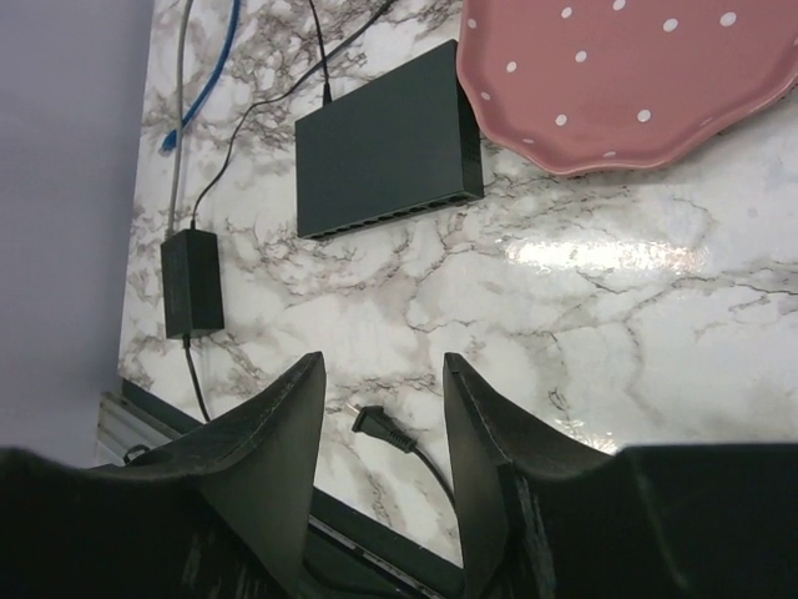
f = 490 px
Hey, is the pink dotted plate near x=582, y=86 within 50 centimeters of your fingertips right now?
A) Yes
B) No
A
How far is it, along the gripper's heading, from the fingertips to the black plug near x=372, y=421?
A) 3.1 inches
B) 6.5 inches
A
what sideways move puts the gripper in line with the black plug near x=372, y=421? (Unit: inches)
0.6 inches left
